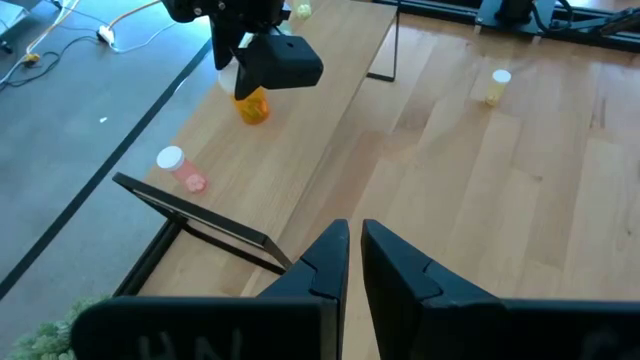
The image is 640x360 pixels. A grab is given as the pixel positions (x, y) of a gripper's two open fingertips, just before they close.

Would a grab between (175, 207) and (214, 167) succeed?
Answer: No

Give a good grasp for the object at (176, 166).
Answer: [[166, 186], [201, 157]]

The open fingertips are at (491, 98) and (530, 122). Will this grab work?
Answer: No

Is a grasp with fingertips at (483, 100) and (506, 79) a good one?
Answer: Yes

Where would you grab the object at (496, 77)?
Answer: [[481, 86], [509, 94]]

